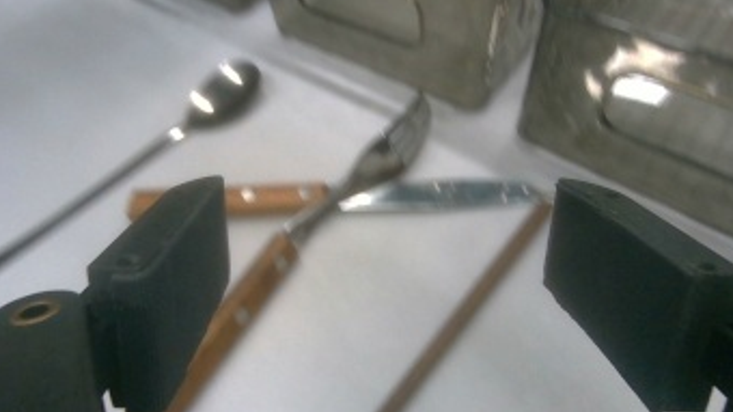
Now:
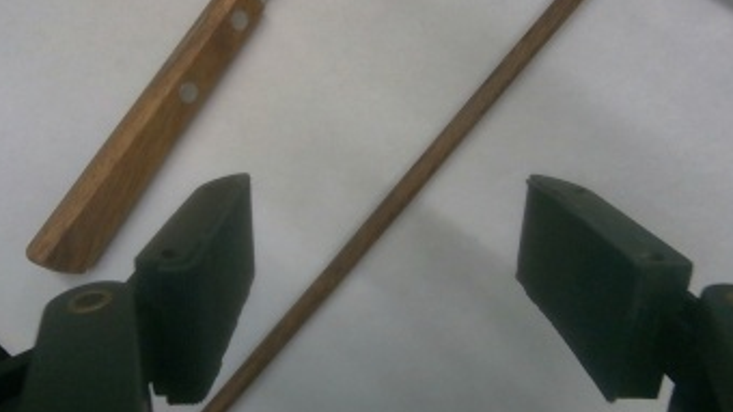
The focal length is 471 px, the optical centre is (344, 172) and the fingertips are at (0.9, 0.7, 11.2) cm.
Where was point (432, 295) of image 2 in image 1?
out of view
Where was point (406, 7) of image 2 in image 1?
[400, 253]
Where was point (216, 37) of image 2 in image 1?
[263, 275]
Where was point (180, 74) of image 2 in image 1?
[236, 302]
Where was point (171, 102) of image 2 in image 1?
[229, 323]
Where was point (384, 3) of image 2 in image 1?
[385, 251]
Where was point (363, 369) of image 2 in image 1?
out of view
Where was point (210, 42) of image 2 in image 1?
[259, 278]
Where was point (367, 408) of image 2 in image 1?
out of view
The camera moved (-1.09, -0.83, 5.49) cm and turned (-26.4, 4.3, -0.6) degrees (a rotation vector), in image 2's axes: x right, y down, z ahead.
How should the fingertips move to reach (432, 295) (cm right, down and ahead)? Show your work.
Match in image 1: out of view, so can't triangulate
Depth by eye: about 13.2 cm
Right of the camera = (x - centre x) * depth / focal length = (432 - 344) * 13.2 / 471 = 2.5 cm
Down from the camera = (y - centre y) * depth / focal length = (295 - 172) * 13.2 / 471 = 3.4 cm
Offset = (right, down, depth) - fingertips = (2.5, 3.4, 13.2) - (0.9, 0.7, 11.2) = (1.6, 2.7, 2.0) cm
If I closed now, would that point be between the fingertips? no
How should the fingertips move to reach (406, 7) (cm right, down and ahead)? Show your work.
Match in image 1: (400, 253)
Lens distortion: small
Without the rotation = (400, 253) rotated by (26.4, -4.3, 0.6) degrees = (365, 32)
Shift in x = 365 - 406 = -41 px
Pixels from centre = 365 - 344 = 21 px
Depth = (focal length * move right - pixels from centre * move ahead) / shift = (471 * (-1.09) - 21 * 5.49) / (-41) = (-513.39 - 115.29) / (-41) = -628.68 / (-41) = 15.3 cm
Right of the camera = (x - centre x) * depth / focal length = (406 - 344) * 15.3 / 471 = 2.0 cm
Down from the camera = (y - centre y) * depth / focal length = (7 - 172) * 15.3 / 471 = -5.4 cm
Offset = (right, down, depth) - fingertips = (2.0, -5.4, 15.3) - (0.9, 0.7, 11.2) = (1.1, -6.1, 4.1) cm
If I closed now, would that point be between the fingertips? no
